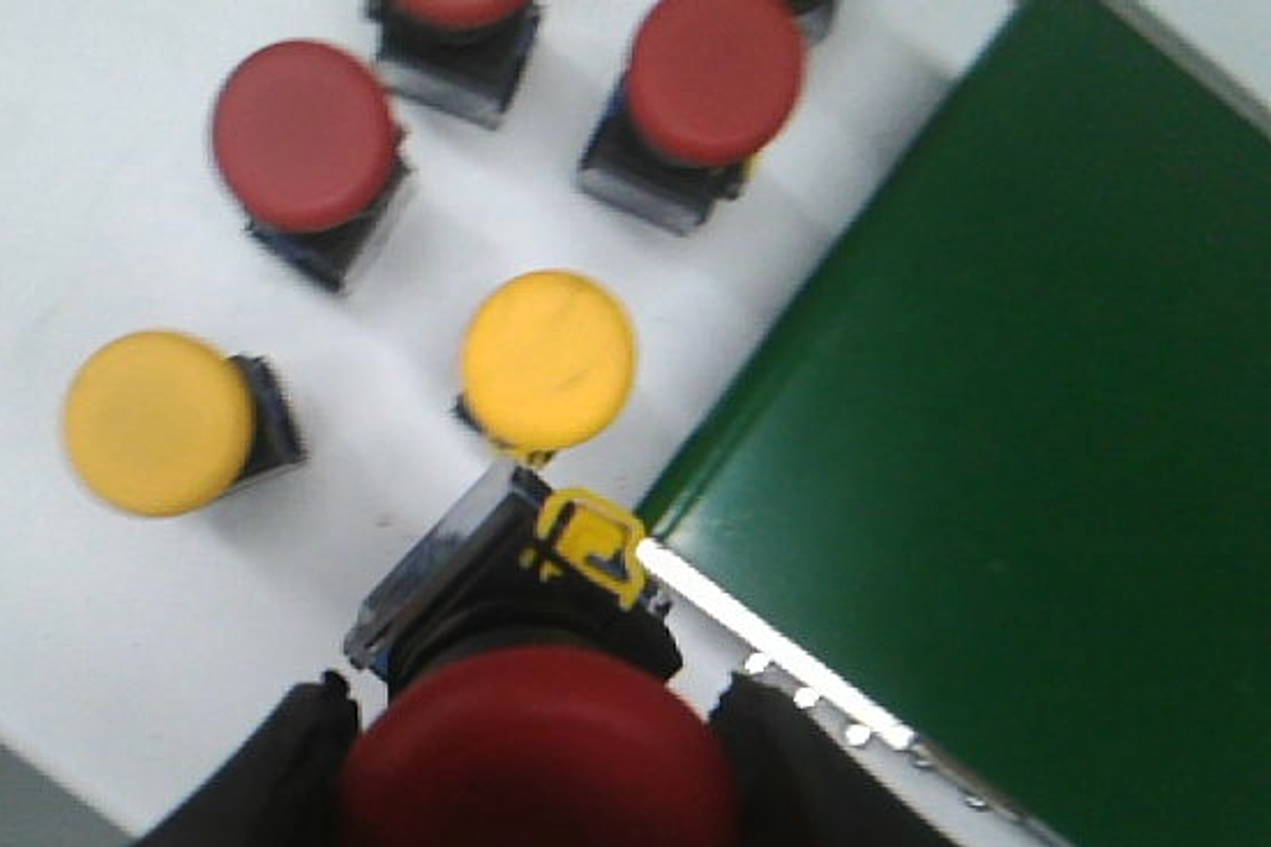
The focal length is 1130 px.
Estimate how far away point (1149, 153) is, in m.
0.248
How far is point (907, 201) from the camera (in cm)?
24.7
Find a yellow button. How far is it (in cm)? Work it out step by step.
Location: (160, 414)
Opposite edges: (65, 424), (252, 424)
Apparent span = 252 − 65 = 187 px
Real span ≈ 3.7 cm
Distance = focal length × real span ÷ apparent span = 1130 × 3.7 ÷ 187 = 22.4 cm
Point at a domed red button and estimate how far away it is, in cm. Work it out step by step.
Location: (536, 836)
Opposite edges: (335, 843), (734, 843)
Apparent span = 734 − 335 = 399 px
Real span ≈ 3.7 cm
Distance = focal length × real span ÷ apparent span = 1130 × 3.7 ÷ 399 = 10.5 cm
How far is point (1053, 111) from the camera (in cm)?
24.7
